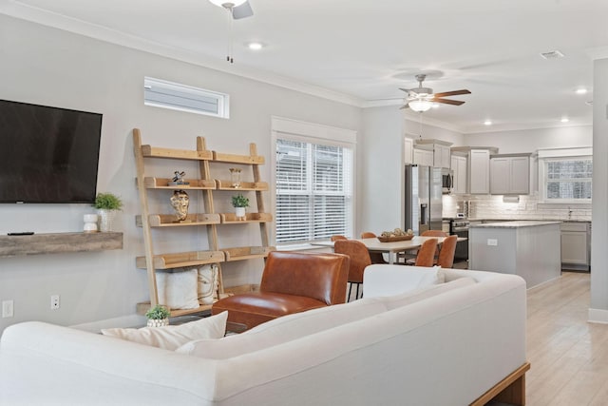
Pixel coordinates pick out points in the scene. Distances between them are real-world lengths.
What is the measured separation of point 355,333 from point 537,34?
4.26m

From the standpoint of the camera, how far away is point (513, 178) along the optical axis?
11.1 meters

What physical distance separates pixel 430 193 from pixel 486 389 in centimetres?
646

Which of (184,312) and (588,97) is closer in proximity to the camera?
(184,312)

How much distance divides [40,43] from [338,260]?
3.03 m

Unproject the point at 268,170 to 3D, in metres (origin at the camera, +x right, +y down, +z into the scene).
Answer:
(-0.43, -0.39, 6.93)

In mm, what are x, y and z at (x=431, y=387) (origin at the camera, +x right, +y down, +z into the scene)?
(547, 789, 2434)

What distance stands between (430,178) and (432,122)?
4.96 ft

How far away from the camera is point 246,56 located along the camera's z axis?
19.7 feet

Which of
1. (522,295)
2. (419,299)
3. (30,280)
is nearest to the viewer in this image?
(419,299)

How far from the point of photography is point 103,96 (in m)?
5.12

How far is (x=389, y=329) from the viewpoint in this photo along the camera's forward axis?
217cm

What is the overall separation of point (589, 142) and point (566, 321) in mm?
5891

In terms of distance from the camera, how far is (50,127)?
184 inches

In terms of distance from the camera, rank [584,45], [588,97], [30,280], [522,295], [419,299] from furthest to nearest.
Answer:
[588,97] > [584,45] > [30,280] > [522,295] > [419,299]

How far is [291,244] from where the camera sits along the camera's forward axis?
740 cm

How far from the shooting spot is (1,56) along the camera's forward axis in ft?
14.6

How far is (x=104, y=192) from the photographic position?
5125mm

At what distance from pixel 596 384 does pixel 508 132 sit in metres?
8.31

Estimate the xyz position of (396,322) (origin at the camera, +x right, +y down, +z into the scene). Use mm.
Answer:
(364, 470, 2230)

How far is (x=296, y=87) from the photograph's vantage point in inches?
286

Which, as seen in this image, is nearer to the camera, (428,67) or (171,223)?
(171,223)

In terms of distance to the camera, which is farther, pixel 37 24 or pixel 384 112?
pixel 384 112
